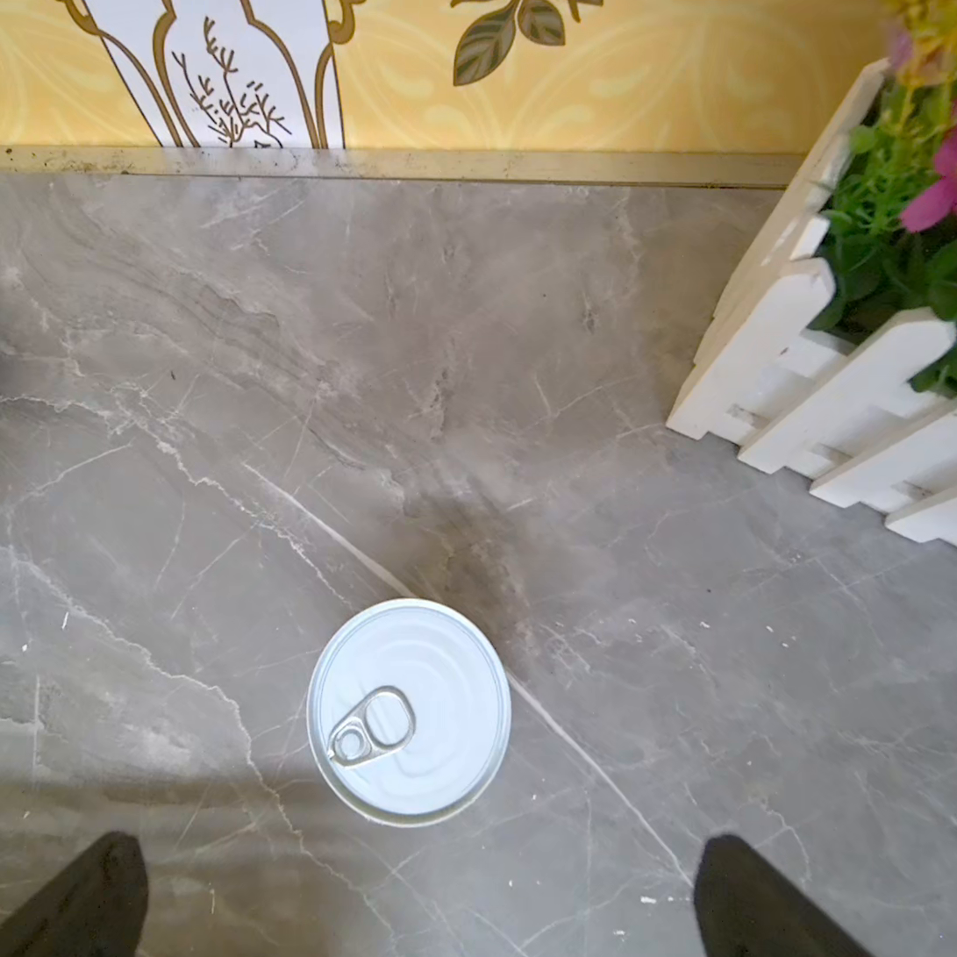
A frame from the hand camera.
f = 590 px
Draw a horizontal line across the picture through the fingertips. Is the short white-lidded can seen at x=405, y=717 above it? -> yes
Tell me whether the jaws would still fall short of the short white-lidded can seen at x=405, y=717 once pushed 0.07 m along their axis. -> yes
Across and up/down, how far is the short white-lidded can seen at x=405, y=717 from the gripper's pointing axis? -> left by 0.002 m; down by 0.069 m
